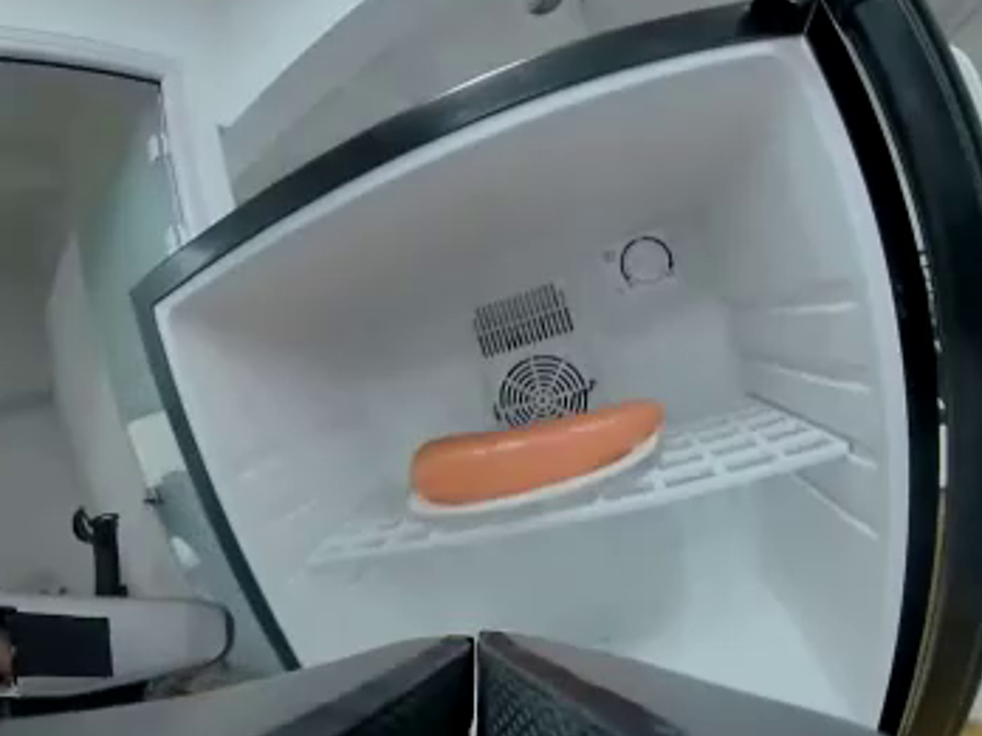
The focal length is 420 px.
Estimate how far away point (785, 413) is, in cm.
26.0
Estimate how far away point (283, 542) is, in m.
0.280
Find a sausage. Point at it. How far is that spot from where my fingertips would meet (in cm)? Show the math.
Where the fingertips would meet: pixel (456, 626), depth: about 10.7 cm
Sausage: pixel (481, 463), depth: about 26.9 cm
Forward = object depth - fingertip depth = 26.9 - 10.7 = 16.2 cm
Right of the fingertips: about 0.6 cm
Down from the fingertips: about -2.9 cm
Total distance = sqrt(forward^2 + right^2 + down^2) = sqrt(16.2^2 + 0.6^2 + (-2.9)^2) = 16.5 cm
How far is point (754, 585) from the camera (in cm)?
36.8
